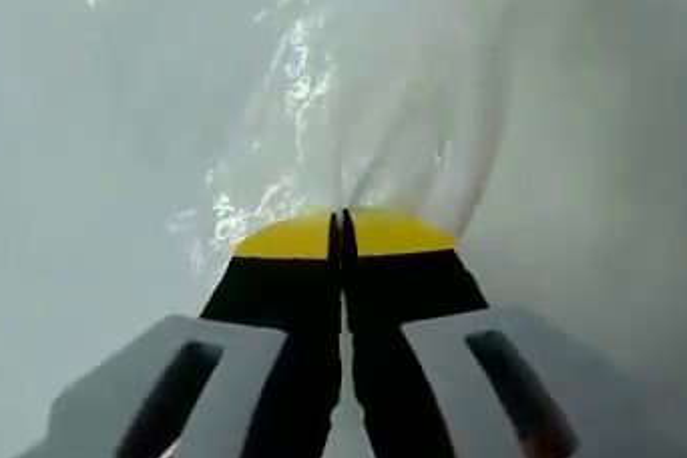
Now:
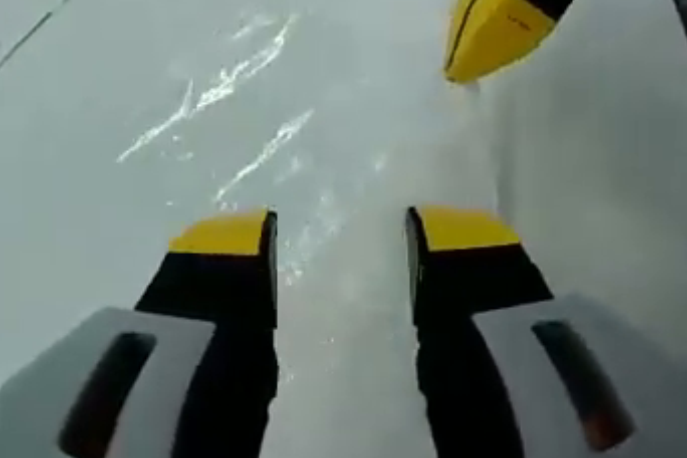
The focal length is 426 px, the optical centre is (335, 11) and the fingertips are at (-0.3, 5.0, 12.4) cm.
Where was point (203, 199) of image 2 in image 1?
[186, 88]
